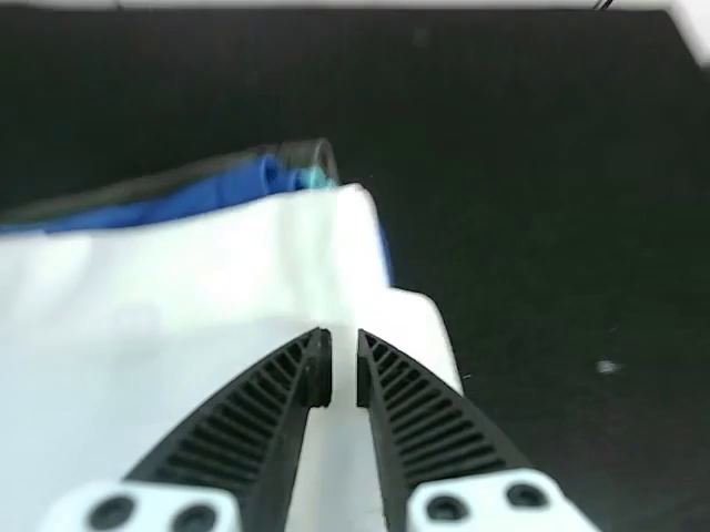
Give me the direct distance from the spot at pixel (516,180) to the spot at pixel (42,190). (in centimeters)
~20.8cm.
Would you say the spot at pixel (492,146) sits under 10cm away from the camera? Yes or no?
No.
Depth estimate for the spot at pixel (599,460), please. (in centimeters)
~21.9cm.
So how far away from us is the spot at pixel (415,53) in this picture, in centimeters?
~25.3cm.
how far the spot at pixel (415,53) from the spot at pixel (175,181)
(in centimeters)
~13.3cm.
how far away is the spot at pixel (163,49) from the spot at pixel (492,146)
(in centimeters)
~16.0cm.
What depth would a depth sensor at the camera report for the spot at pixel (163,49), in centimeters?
~22.6cm.
